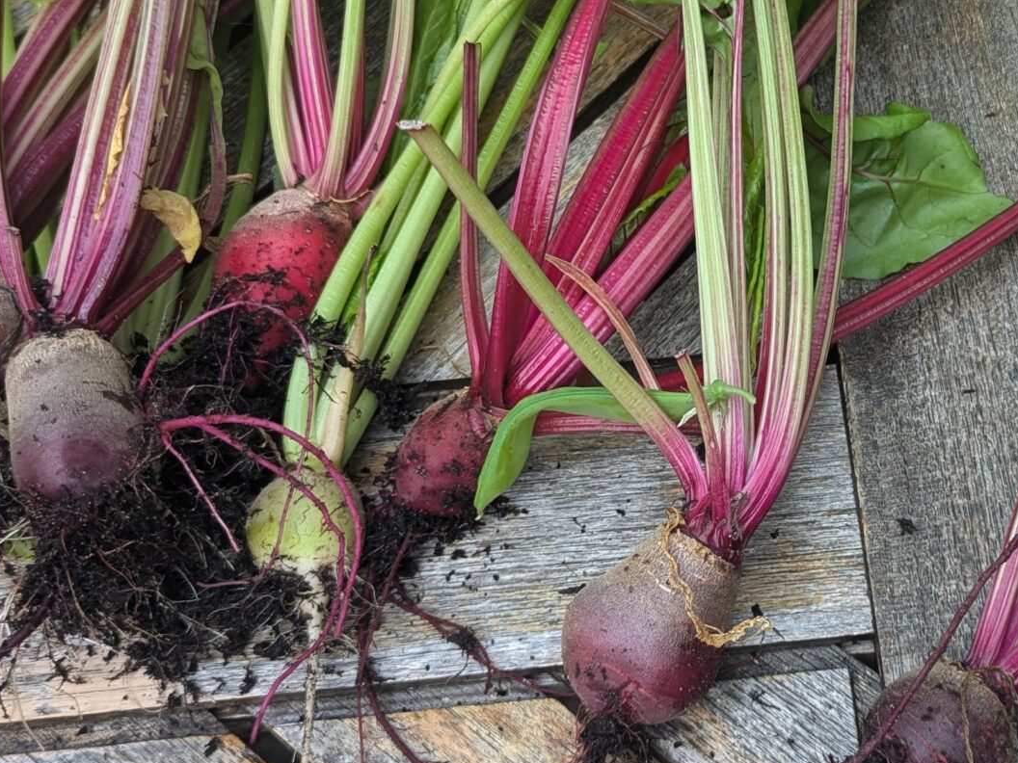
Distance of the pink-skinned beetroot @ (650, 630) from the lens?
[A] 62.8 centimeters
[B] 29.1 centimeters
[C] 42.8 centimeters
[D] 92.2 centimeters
[C]

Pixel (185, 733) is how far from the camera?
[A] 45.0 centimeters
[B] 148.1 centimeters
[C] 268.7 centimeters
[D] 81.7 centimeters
[A]

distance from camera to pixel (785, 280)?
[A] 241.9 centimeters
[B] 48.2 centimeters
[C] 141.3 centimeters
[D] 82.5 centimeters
[B]

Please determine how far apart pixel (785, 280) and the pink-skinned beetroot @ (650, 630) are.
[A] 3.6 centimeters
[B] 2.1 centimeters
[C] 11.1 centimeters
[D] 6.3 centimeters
[C]

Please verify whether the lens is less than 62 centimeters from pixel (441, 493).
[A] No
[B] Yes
[B]

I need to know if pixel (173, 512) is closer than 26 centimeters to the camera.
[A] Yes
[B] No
[B]

